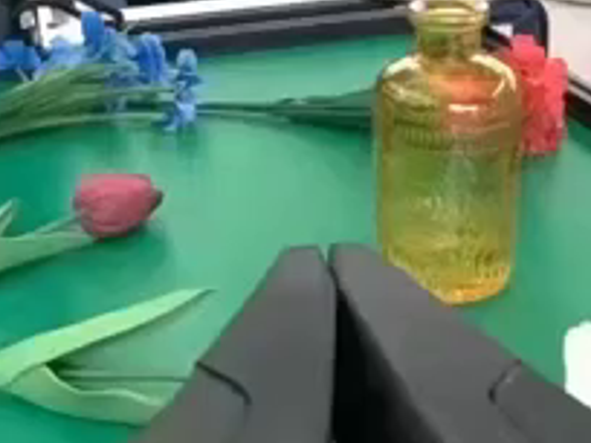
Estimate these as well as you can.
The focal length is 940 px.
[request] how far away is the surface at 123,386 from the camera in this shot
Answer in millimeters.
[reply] about 369 mm
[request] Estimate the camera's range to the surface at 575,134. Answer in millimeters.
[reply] about 590 mm
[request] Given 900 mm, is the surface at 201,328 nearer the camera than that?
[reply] yes
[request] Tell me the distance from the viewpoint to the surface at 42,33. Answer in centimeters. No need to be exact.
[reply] about 74 cm
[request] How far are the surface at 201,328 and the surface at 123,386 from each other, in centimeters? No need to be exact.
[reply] about 5 cm
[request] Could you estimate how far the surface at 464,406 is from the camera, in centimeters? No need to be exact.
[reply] about 7 cm
